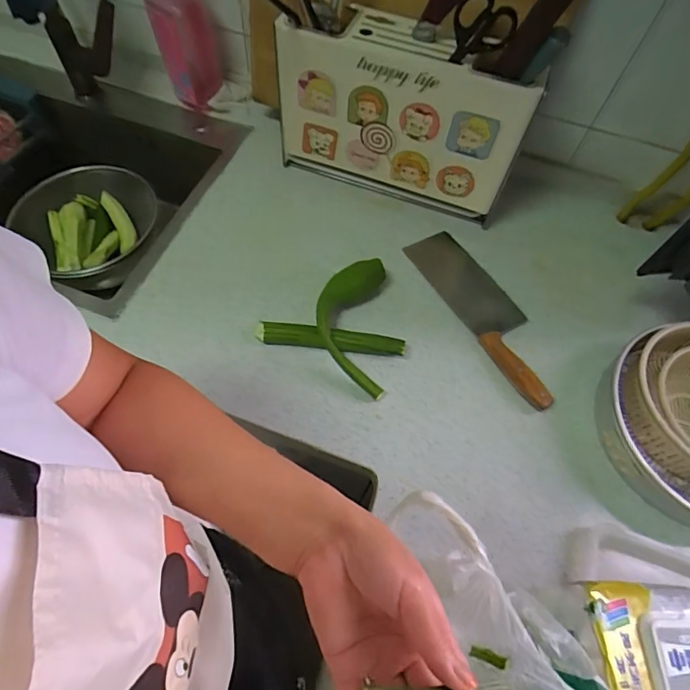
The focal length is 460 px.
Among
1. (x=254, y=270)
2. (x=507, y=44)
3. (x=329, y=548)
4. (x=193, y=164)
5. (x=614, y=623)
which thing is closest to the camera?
(x=329, y=548)

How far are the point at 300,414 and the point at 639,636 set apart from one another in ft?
1.313

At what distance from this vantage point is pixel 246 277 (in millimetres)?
689

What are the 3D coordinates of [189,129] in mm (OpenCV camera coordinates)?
(-281, -391, 819)

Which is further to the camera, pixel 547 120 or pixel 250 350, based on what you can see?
pixel 547 120

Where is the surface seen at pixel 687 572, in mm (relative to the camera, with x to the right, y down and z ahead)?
(375, 249, 507)

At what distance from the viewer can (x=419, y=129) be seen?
630mm

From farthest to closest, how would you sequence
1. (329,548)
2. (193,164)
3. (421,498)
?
(193,164) > (421,498) > (329,548)

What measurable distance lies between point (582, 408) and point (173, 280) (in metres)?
0.597

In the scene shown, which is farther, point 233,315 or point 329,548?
point 233,315

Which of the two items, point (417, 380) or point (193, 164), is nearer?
point (417, 380)

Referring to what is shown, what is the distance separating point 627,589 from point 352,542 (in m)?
0.316

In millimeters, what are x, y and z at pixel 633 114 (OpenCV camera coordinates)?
(443, -354, 700)

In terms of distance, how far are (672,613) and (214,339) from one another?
57.6 cm

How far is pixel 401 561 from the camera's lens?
0.270 meters

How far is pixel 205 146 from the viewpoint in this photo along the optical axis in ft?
2.637

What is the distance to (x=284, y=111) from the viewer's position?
700 mm

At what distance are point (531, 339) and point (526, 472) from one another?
0.629 feet

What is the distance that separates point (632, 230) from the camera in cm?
76.8

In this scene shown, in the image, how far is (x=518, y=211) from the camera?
764mm

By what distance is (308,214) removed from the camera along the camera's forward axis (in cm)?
75.9

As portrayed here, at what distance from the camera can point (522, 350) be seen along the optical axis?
0.647 m

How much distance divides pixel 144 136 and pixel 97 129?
10.3 centimetres
